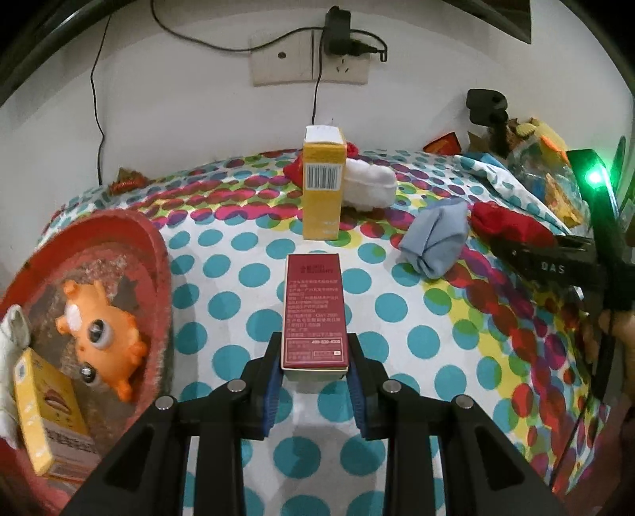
How far is the spot at pixel [422, 356] from where the picture was taken, in cm? Leave out the unit. Answer: 13.8
How far is the spot at pixel [196, 93] away from the spot at pixel [377, 114], in cm? Leave out the unit. Answer: 27.9
Give me the range from the camera to the spot at pixel [268, 440]. Give it in cm. Leave out the unit. Answer: 10.5
